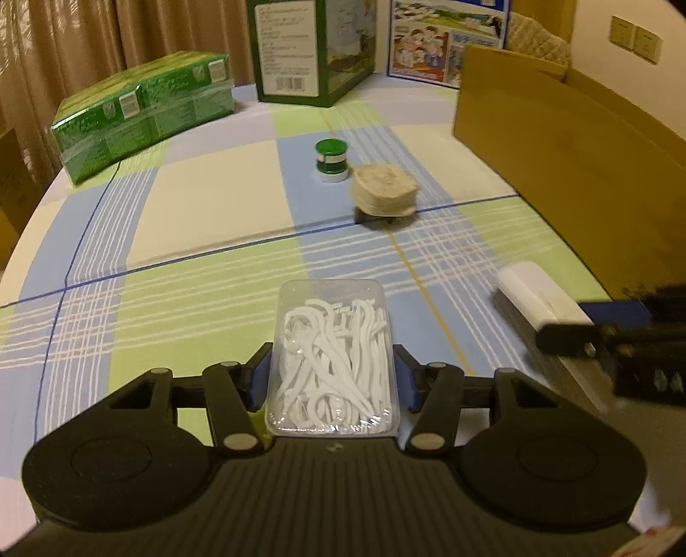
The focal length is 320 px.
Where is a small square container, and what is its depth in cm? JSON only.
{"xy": [332, 375], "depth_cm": 13.0}
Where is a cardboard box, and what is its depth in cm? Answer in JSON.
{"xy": [594, 163], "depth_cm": 18.2}
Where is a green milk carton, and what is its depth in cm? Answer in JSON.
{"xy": [313, 49], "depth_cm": 36.4}
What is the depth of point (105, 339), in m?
0.181
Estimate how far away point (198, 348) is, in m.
0.181
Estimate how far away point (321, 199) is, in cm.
27.8
